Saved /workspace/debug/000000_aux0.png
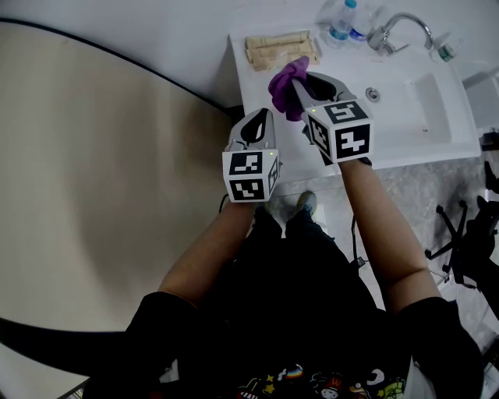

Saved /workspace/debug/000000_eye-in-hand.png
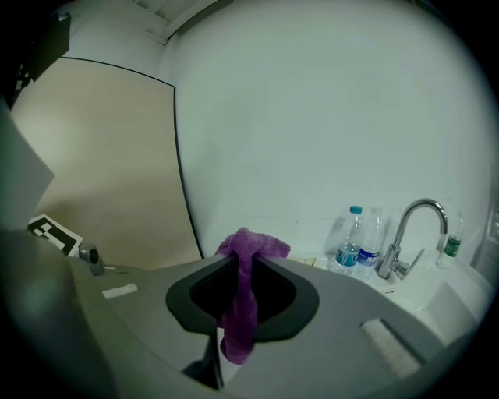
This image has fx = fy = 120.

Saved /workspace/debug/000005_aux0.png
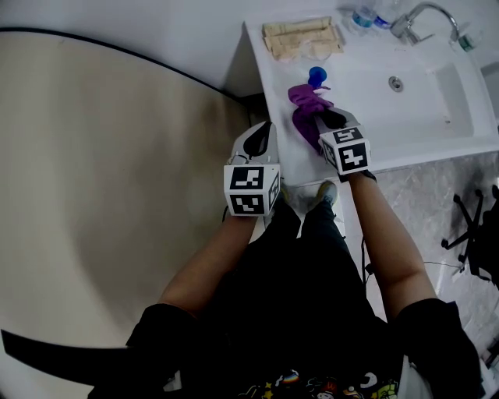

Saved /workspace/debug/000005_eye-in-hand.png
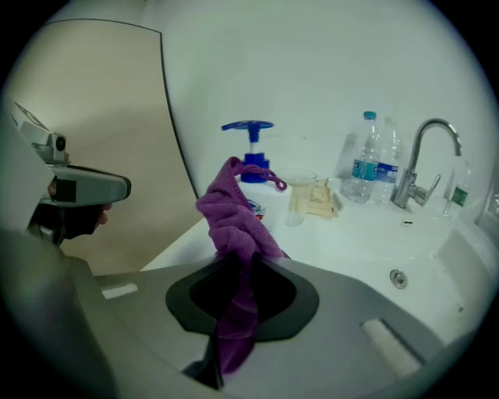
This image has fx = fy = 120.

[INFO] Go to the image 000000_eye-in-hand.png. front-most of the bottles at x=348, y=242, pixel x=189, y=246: The bottles at x=348, y=242.
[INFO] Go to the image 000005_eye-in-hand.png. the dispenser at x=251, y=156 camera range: 12.1 cm.
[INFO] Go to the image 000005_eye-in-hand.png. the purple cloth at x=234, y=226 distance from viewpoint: 10.6 cm.
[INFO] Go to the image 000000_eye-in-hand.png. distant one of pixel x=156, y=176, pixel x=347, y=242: Pixel x=156, y=176.
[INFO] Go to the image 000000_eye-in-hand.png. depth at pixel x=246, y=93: 37.5 cm.
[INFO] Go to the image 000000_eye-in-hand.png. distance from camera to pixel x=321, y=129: 29.8 cm.
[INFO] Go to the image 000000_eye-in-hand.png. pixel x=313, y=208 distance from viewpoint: 34.9 cm.
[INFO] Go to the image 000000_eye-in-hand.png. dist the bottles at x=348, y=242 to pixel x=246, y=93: 62.3 cm.
